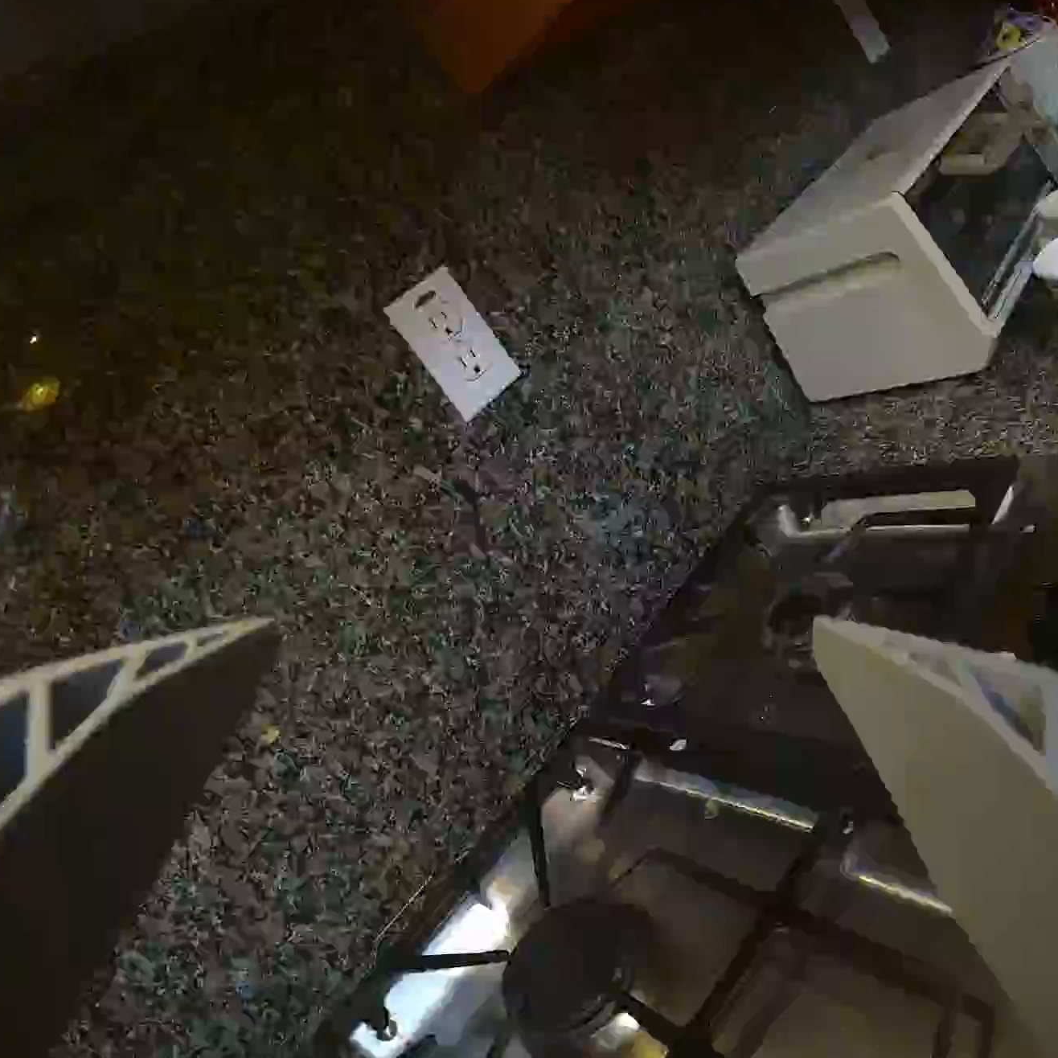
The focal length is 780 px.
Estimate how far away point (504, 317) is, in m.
0.667
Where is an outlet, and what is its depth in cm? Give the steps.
Location: (446, 330)
Endpoints: (412, 287), (494, 397)
Size in the image = sqrt((494 - 412)^2 + (397 - 287)^2) = 137 px
Actual size ≈ 11.2 cm
Depth = focal length * actual size / size in the image = 780 * 11.2 / 137 = 63.8 cm
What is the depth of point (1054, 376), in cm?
61.1
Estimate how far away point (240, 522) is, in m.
0.535
